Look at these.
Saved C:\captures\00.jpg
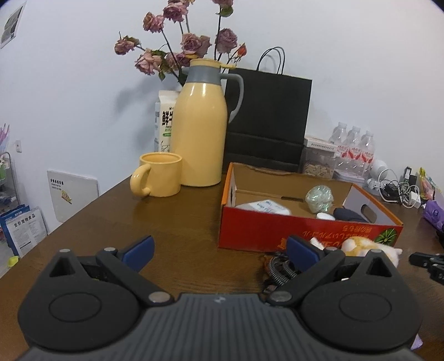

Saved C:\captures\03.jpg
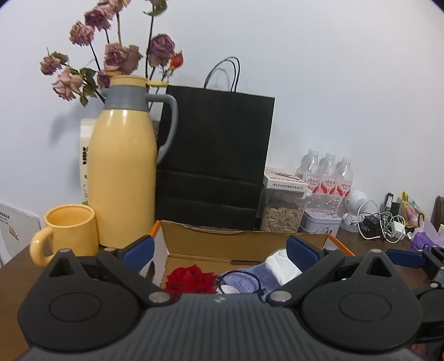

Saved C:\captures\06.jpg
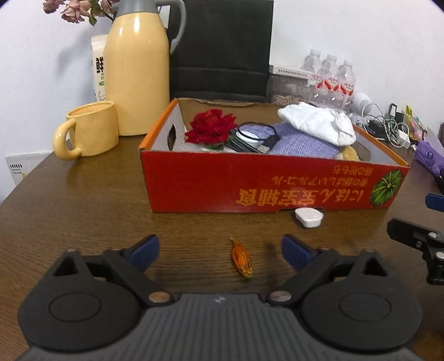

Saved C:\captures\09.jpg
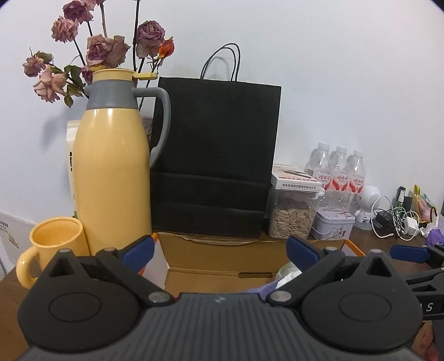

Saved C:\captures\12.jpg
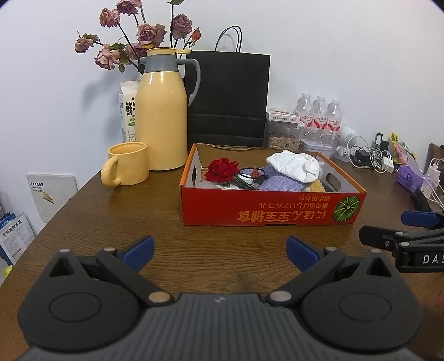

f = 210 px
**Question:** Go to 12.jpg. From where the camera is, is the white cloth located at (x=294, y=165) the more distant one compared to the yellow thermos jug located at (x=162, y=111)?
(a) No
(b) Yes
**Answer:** (a) No

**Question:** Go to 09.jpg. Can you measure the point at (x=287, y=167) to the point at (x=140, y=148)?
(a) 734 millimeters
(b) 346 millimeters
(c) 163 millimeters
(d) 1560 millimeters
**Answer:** (b) 346 millimeters

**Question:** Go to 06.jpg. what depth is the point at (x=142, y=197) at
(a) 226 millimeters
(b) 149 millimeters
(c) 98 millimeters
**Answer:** (a) 226 millimeters

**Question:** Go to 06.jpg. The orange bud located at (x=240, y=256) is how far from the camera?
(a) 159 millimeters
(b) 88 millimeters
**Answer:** (a) 159 millimeters

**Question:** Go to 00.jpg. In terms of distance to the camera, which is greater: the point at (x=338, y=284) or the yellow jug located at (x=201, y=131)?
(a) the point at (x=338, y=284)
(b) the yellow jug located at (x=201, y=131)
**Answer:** (b) the yellow jug located at (x=201, y=131)

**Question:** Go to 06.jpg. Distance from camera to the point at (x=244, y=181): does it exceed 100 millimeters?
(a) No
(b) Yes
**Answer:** (b) Yes

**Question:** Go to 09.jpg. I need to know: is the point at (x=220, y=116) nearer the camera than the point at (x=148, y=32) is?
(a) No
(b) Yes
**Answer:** (a) No

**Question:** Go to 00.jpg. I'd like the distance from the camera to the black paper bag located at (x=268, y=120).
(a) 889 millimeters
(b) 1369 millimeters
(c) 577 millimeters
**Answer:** (c) 577 millimeters

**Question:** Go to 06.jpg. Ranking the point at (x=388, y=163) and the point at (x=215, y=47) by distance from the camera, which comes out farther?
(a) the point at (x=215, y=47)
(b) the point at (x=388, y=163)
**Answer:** (a) the point at (x=215, y=47)

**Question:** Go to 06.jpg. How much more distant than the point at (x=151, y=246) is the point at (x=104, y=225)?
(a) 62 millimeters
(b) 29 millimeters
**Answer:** (a) 62 millimeters

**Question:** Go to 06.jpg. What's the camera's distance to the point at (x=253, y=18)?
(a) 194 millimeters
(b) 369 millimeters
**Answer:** (b) 369 millimeters

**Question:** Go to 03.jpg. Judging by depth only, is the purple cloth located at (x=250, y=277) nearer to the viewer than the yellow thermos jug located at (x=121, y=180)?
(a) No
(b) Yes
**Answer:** (b) Yes

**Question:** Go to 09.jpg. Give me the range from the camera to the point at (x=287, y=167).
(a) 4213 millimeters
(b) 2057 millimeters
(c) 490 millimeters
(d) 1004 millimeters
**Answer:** (c) 490 millimeters

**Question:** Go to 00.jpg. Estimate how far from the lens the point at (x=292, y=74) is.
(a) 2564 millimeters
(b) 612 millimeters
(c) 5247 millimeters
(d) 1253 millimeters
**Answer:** (b) 612 millimeters

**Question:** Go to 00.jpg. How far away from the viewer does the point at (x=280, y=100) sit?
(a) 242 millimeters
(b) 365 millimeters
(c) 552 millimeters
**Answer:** (c) 552 millimeters

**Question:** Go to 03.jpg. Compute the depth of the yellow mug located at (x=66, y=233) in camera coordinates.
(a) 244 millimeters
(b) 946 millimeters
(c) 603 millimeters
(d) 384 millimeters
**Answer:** (a) 244 millimeters

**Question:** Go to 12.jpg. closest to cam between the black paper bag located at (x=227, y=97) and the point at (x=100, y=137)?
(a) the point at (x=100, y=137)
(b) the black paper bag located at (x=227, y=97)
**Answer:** (b) the black paper bag located at (x=227, y=97)

